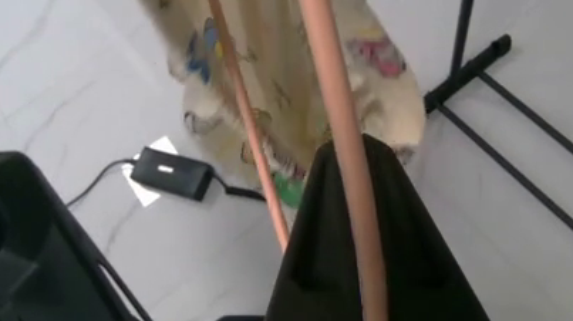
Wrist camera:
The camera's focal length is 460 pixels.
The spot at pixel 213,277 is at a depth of four feet.
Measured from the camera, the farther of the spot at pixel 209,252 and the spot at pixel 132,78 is the spot at pixel 132,78.
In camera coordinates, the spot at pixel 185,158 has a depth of four feet.
